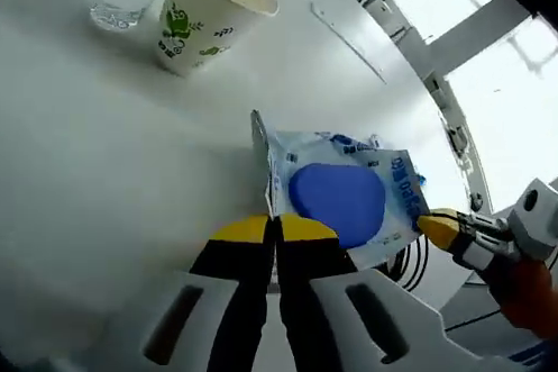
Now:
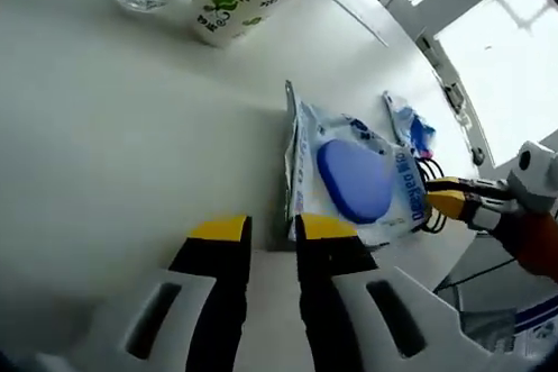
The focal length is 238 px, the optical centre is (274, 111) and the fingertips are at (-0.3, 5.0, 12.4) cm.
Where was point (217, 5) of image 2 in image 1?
[172, 31]
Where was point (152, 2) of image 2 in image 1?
[124, 22]
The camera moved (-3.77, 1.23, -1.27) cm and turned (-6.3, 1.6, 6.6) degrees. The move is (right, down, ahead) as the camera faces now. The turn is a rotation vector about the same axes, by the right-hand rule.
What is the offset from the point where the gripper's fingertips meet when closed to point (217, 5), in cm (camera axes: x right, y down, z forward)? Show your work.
In image 1: (172, 31)
Lens distortion: too large to triangulate
Estimated depth ≈ 14.2 cm
Right of the camera ≈ -3.7 cm
Down from the camera ≈ -7.0 cm
From the fingertips = (right, down, depth) − fingertips = (-3.7, -7.0, 14.2) − (-0.3, 5.0, 12.4) = (-3.4, -12.0, 1.8) cm
Between the fingers? no
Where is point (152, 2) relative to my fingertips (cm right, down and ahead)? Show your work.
In image 1: (124, 22)
Lens distortion: too large to triangulate
Estimated depth ≈ 14.2 cm
Right of the camera ≈ -8.8 cm
Down from the camera ≈ -7.9 cm
From the fingertips = (right, down, depth) − fingertips = (-8.8, -7.9, 14.2) − (-0.3, 5.0, 12.4) = (-8.5, -12.9, 1.8) cm
Between the fingers? no
